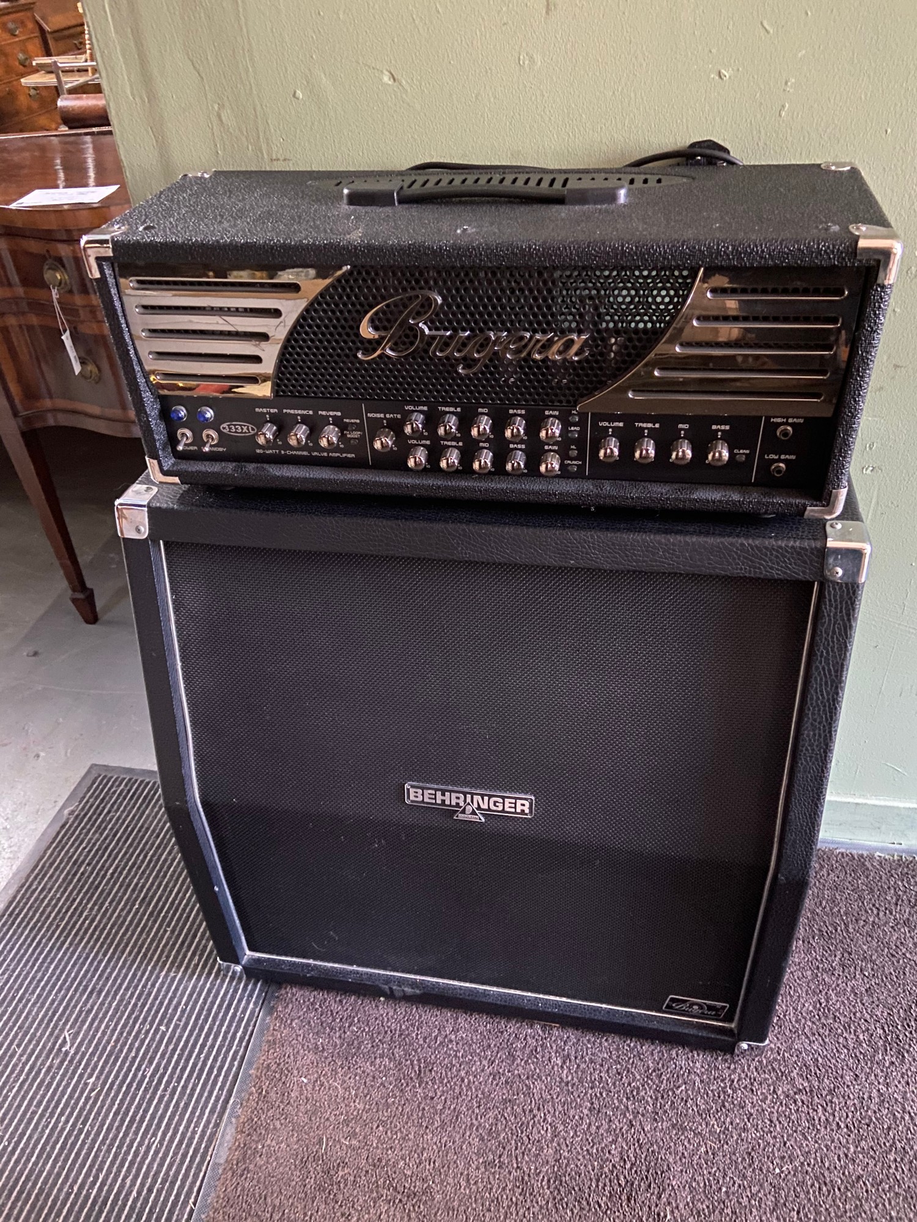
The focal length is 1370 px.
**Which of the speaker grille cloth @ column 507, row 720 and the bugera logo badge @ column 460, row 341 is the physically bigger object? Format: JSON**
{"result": "speaker grille cloth"}

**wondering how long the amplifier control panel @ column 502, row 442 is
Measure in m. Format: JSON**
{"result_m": 0.6}

